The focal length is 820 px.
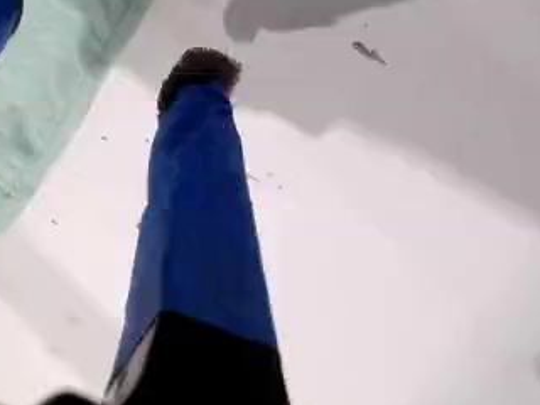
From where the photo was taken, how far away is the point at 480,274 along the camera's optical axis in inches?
7.44

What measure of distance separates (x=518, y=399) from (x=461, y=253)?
0.142 feet

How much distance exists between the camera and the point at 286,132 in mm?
186

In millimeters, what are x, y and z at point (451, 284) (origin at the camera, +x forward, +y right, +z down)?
(194, 40, 18)

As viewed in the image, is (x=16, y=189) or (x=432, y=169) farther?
(x=16, y=189)

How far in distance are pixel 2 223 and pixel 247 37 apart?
12.0cm

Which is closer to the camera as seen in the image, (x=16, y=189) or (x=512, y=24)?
(x=512, y=24)

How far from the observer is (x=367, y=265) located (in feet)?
0.660

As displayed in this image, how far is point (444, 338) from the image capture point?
20.5 cm

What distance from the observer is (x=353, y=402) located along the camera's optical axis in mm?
234

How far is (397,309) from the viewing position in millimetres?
205

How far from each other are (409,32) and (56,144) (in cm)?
10.4

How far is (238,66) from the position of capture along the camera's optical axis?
0.590 feet

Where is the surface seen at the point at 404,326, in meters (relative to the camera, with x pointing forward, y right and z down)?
(0.208, 0.032, 0.030)

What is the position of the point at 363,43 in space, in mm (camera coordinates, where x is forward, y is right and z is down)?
(165, 18, -31)

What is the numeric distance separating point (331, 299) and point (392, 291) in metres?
0.017

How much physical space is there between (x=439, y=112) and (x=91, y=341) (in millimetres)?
156

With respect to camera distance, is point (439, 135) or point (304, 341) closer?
point (439, 135)

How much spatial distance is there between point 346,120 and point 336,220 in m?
0.028

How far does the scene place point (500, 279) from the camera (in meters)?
0.187

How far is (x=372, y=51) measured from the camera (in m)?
0.165
